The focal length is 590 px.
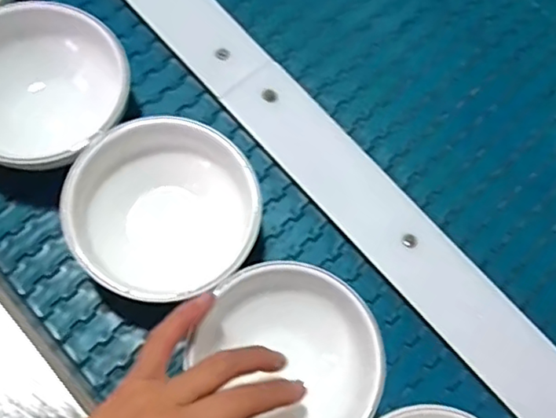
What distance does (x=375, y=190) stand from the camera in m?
0.438

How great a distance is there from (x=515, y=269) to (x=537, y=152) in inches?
3.86

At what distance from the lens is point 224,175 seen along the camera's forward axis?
1.258 ft

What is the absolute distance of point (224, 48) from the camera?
1.503ft

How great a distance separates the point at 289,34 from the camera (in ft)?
1.556

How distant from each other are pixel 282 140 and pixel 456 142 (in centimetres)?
13.7

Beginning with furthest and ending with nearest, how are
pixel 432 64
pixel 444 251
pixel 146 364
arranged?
pixel 432 64, pixel 444 251, pixel 146 364

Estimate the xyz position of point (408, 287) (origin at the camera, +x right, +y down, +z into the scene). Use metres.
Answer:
(0.092, 0.055, 0.417)

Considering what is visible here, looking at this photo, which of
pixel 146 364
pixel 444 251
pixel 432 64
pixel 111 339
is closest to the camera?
pixel 146 364

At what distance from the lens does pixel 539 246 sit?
17.18 inches

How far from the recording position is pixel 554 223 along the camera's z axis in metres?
0.443

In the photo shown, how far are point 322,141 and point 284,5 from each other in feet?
0.408

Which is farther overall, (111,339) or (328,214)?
(328,214)

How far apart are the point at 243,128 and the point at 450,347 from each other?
8.49 inches

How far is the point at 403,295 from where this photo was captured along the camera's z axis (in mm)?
416

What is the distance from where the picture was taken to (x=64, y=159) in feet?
1.212

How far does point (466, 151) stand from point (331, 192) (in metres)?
0.113

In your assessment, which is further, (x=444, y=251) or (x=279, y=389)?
(x=444, y=251)

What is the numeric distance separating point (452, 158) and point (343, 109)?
0.302 ft

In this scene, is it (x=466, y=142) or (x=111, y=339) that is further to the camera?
(x=466, y=142)

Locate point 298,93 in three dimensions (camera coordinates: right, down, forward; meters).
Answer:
(0.015, -0.088, 0.453)

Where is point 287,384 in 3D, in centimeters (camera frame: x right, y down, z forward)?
(0.5, 9.8, 32.8)

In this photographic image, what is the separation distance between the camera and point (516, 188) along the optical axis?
448 mm
